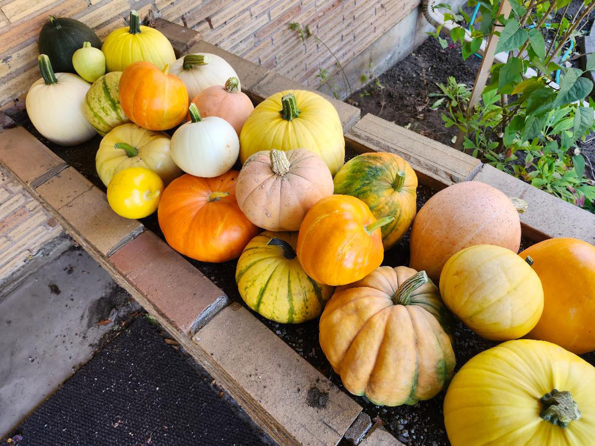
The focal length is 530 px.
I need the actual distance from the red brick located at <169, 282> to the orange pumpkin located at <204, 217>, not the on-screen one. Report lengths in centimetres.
14.0

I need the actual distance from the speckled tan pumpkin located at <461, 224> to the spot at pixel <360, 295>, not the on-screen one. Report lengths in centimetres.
23.1

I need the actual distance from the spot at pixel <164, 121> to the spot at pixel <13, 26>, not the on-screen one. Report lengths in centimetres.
46.8

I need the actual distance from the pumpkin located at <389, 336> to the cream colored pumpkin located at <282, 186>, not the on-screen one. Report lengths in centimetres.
29.4

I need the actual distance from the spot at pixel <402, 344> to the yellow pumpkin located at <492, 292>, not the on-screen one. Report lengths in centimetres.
15.0

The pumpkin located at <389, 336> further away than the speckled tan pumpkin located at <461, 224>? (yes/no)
no

